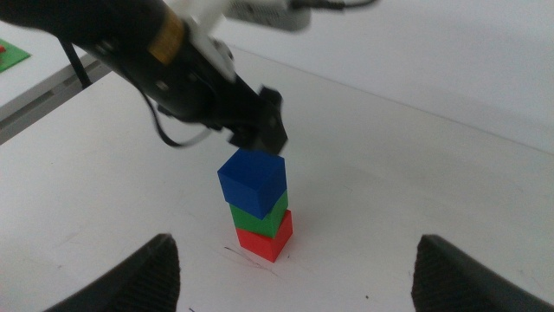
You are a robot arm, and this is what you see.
The separation between the fingertips and the blue cube seen at (253, 178) measures 10 inches.
Distance from the fingertips to the green cube seen at (264, 226): 12 inches.
